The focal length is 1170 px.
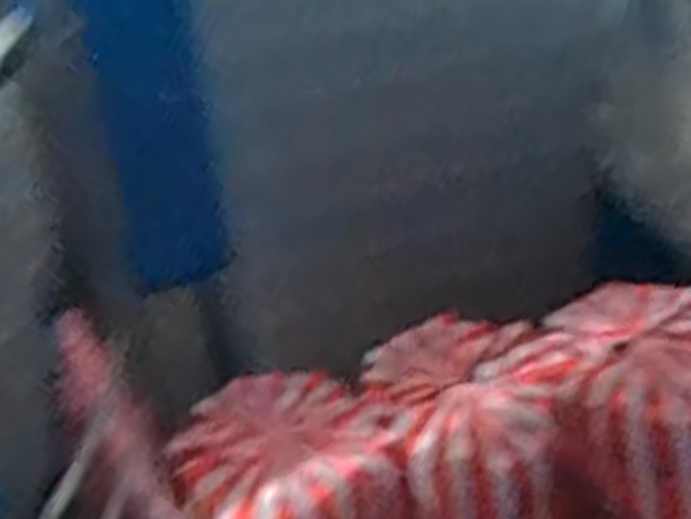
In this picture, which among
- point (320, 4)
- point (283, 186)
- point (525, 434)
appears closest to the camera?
point (525, 434)

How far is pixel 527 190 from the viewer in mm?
2001

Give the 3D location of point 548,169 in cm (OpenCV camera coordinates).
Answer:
(34.6, -15.3, 197.0)

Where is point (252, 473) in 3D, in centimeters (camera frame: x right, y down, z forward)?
(-12.5, 28.8, 157.7)

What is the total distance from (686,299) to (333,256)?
0.655m

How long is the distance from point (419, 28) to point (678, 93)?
419 mm

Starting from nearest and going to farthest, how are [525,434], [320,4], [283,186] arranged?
[525,434]
[320,4]
[283,186]

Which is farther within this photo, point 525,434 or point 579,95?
point 579,95

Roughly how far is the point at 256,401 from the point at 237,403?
0.031m

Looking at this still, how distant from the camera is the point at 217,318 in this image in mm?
2099

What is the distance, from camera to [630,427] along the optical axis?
163.3 cm

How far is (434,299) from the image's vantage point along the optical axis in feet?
7.061

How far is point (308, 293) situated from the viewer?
213.2 centimetres

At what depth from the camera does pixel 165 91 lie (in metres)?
1.888

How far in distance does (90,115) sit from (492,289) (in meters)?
0.780

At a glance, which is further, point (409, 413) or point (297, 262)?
point (297, 262)

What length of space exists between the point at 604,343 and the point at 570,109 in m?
0.414

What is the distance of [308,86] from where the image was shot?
1937 mm

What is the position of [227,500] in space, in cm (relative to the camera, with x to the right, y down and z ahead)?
(-15.1, 30.9, 150.3)

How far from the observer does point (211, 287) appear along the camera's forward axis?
6.838ft

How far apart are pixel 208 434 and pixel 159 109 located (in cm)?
58.6

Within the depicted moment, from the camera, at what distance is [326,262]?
2.120 m

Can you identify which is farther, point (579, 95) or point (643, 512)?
point (579, 95)
